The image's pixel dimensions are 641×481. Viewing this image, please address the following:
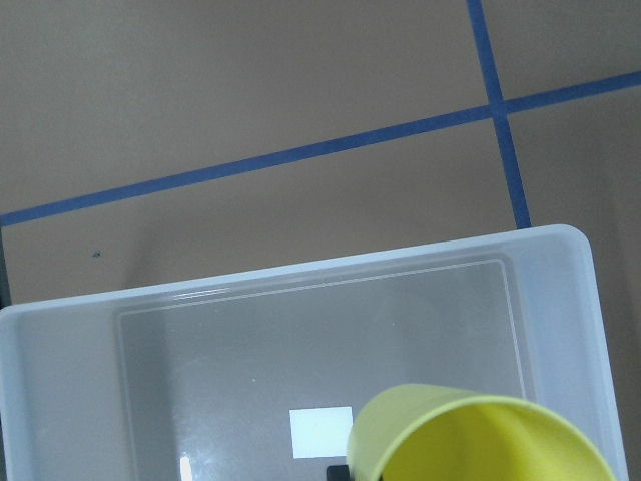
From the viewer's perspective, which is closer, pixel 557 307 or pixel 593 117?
pixel 557 307

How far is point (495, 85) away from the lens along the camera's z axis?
1.107 ft

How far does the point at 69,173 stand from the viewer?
1.234ft

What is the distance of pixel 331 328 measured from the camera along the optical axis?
34.3 centimetres

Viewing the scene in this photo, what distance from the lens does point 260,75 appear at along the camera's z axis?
1.180 feet

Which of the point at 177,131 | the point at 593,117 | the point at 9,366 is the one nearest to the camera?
the point at 9,366

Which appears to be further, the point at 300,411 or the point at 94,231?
the point at 94,231

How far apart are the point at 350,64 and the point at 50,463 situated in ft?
1.234

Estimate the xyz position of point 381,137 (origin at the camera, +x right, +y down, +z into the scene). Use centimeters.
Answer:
(4.5, -7.8, 34.6)

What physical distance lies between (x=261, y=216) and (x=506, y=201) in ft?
0.588

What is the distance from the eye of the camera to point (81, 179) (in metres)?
0.375

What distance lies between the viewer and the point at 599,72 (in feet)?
1.078

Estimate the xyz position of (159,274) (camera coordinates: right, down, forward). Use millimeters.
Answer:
(-126, 24, 364)

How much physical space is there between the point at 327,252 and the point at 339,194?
0.143ft

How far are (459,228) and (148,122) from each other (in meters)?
0.253

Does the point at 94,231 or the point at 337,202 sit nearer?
the point at 337,202

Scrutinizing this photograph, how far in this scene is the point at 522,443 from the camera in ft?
0.650

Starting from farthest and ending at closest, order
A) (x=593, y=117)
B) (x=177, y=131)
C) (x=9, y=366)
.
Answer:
(x=177, y=131), (x=593, y=117), (x=9, y=366)

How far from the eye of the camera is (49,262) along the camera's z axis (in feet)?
1.231

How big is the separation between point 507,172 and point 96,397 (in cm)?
34.9

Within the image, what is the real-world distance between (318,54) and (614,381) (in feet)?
1.035

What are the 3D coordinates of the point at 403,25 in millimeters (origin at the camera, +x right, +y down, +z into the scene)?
(61, -162, 347)

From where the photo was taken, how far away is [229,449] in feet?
1.142
